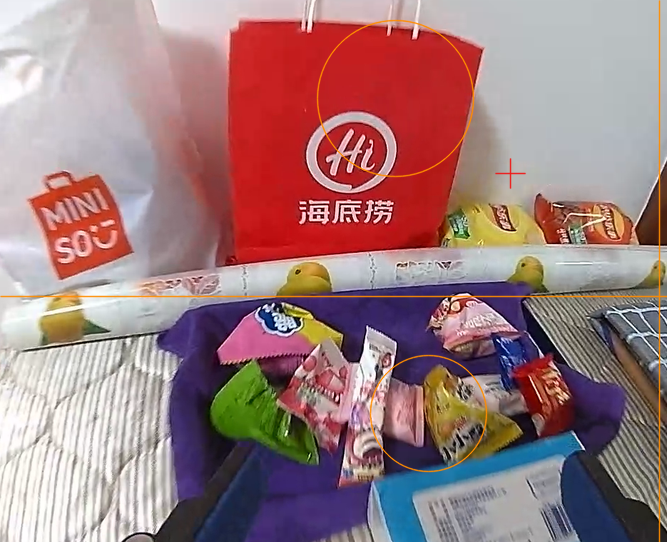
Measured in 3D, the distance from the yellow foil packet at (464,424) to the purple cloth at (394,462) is 2.4 inches.
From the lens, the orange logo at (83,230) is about 14.3 inches away.
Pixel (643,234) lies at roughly 25.9 inches from the camera.
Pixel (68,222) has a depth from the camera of 14.1 inches.
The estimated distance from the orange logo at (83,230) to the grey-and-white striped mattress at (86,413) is 6.4 inches.
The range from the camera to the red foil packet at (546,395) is 12.5 inches.
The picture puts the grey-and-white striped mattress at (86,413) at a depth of 13.1 inches.
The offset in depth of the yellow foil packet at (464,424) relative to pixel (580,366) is -4.2 inches.
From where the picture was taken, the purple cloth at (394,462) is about 12.0 inches away.
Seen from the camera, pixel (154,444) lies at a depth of 12.4 inches.
